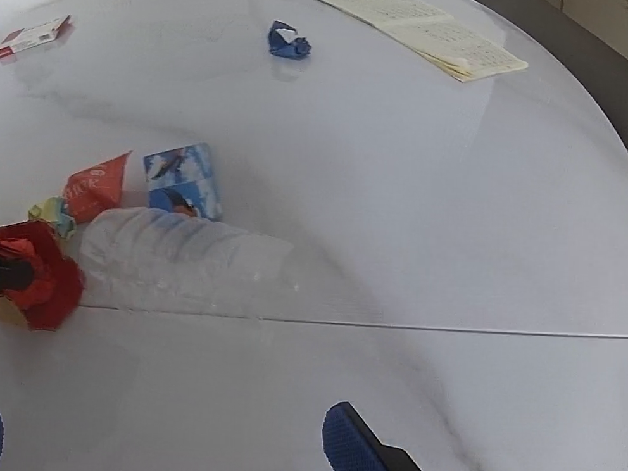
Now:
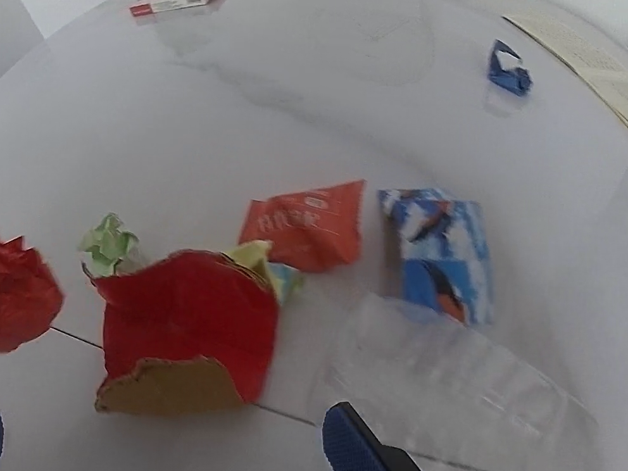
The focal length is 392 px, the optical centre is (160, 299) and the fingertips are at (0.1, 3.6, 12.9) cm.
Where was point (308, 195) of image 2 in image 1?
[93, 169]
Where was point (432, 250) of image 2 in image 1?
[168, 180]
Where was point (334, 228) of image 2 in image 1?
[108, 185]
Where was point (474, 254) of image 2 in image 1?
[201, 176]
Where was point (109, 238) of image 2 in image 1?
out of view
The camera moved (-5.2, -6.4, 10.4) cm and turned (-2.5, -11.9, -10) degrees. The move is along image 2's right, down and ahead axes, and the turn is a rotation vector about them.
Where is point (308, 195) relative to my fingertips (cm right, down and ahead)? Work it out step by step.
In image 1: (93, 169)
Lens distortion: too large to triangulate
Estimated depth ≈ 19.4 cm
Right of the camera ≈ 7.9 cm
Down from the camera ≈ -5.6 cm
Offset = (right, down, depth) − fingertips = (7.9, -5.6, 19.4) − (0.1, 3.6, 12.9) = (7.8, -9.2, 6.5) cm
Between the fingers? no
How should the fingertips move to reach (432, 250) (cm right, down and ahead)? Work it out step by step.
In image 1: (168, 180)
Lens distortion: too large to triangulate
Estimated depth ≈ 14.9 cm
Right of the camera ≈ 12.6 cm
Down from the camera ≈ -2.3 cm
Offset = (right, down, depth) − fingertips = (12.6, -2.3, 14.9) − (0.1, 3.6, 12.9) = (12.5, -5.9, 2.0) cm
Between the fingers? no
